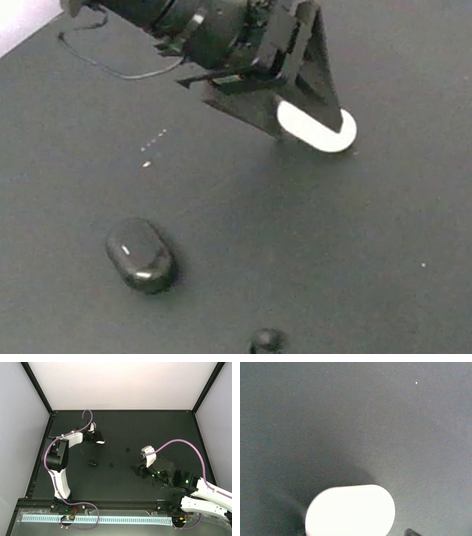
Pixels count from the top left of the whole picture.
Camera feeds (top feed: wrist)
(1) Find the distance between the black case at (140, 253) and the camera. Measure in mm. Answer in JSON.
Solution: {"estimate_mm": 443}
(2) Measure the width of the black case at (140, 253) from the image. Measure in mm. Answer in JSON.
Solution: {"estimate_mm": 39}
